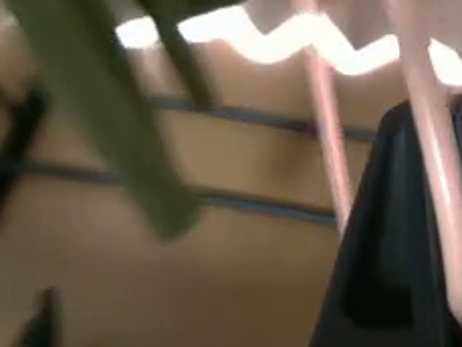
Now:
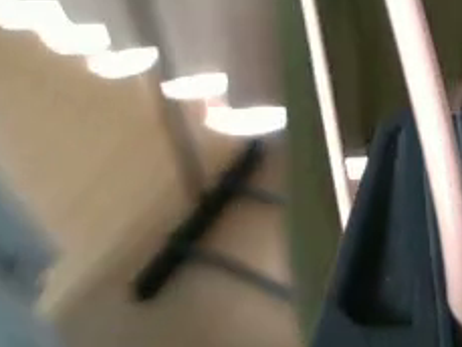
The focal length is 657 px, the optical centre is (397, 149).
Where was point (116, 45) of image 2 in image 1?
out of view
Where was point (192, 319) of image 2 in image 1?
[43, 236]
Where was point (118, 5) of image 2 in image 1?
out of view
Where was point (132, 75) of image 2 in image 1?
out of view
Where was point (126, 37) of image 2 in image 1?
out of view
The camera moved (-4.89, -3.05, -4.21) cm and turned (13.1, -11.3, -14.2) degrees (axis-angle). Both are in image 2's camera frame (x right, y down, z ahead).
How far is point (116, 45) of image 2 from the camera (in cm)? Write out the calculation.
In image 1: out of view, so can't triangulate
Estimated depth ≈ 141.4 cm
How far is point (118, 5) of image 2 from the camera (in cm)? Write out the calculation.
In image 1: out of view, so can't triangulate
Estimated depth ≈ 129.0 cm
